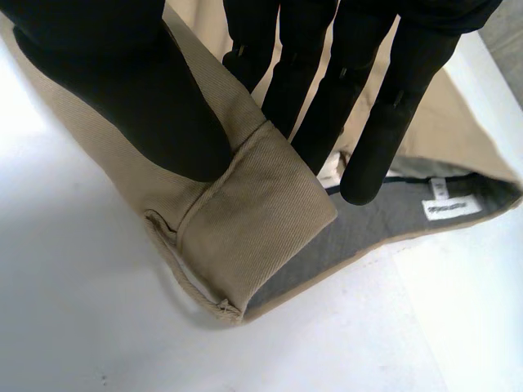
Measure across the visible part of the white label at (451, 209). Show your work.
Actual size ≈ 1.7 cm
Edges: (450, 198), (453, 218)
Size in the image = √((453 - 450)² + (218 - 198)²) = 20 px
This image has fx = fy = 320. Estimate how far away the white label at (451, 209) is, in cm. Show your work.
Distance = focal length × actual size / size in the image = 320 × 1.7 / 20 = 27.2 cm
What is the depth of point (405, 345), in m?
0.20
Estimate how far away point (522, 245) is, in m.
0.33
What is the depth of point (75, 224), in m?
0.13
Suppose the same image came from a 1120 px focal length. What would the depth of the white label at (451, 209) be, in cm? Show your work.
Distance = focal length × actual size / size in the image = 1120 × 1.7 / 20 = 95.2 cm
